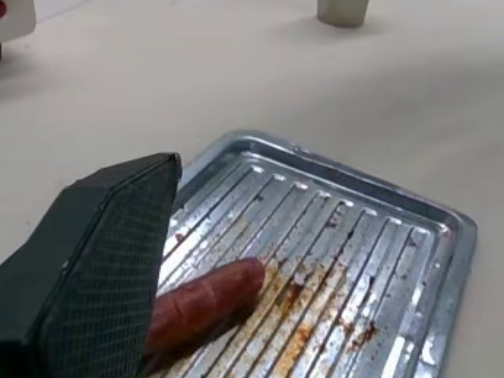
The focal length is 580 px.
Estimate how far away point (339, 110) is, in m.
0.396
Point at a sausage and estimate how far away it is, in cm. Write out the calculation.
Location: (186, 313)
Endpoints: (188, 282), (214, 326)
Size in pixels = √((214 − 188)² + (326 − 282)²) = 51 px
Actual size ≈ 1.9 cm
Depth = focal length × actual size ÷ size in pixels = 580 × 1.9 ÷ 51 = 21.6 cm
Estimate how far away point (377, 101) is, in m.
0.418
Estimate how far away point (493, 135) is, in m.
0.393
